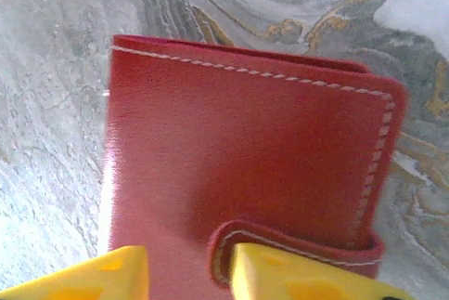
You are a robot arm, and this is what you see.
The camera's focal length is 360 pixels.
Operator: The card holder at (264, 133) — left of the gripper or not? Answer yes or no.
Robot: No
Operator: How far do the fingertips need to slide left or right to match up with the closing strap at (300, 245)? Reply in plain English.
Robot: Compared with the fingertips, the closing strap at (300, 245) sits off to the side by 2.4 centimetres to the right.
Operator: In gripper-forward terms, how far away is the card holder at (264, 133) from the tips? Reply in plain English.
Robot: Along where the gripper points, the separation between its tips and the card holder at (264, 133) is 0.5 centimetres.
